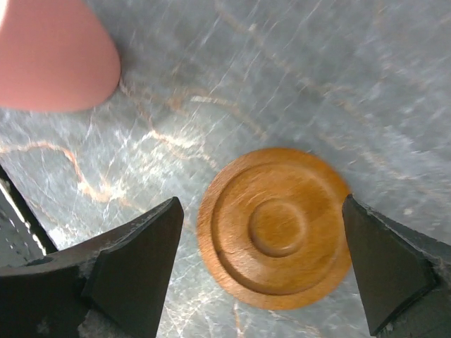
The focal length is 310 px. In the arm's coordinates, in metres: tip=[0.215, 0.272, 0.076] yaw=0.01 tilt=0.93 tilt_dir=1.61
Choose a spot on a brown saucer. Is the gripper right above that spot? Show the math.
Brown saucer: at (270, 223)
Where the gripper would land: (267, 197)
Gap right in the picture ≈ 0.002 m
Gap up in the picture ≈ -0.018 m
Picture right, in the arm's axes = (cos(yaw), sin(yaw)) = (cos(0.01), sin(0.01)) = (1.000, 0.010)
Picture up, in the arm's axes = (-sin(yaw), cos(yaw)) = (-0.010, 1.000)
Move = gap right × picture right + gap up × picture up = 0.002 × (1.000, 0.010) + (-0.018) × (-0.010, 1.000) = (0.002, -0.018) m
Goal = tip + move = (0.215, 0.272) + (0.002, -0.018) = (0.217, 0.254) m
Length of the move = √(0.002² + (-0.018)²) = 0.018 m
Lined up (within 0.02 m)? 0.018 < 0.02, so yes
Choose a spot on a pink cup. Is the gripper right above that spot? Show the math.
Pink cup: at (44, 60)
Where the gripper would land: (267, 197)
Gap right in the picture ≈ -0.103 m
Gap up in the picture ≈ 0.069 m
Picture right, in the arm's axes = (cos(yaw), sin(yaw)) = (cos(0.01), sin(0.01)) = (1.000, 0.010)
Picture up, in the arm's axes = (-sin(yaw), cos(yaw)) = (-0.010, 1.000)
Move = gap right × picture right + gap up × picture up = -0.103 × (1.000, 0.010) + 0.069 × (-0.010, 1.000) = (-0.104, 0.068) m
Goal = tip + move = (0.215, 0.272) + (-0.104, 0.068) = (0.111, 0.340) m
Length of the move = √((-0.104)² + 0.068²) = 0.124 m
Lined up (within 0.02 m)? 0.124 ≥ 0.02, so no
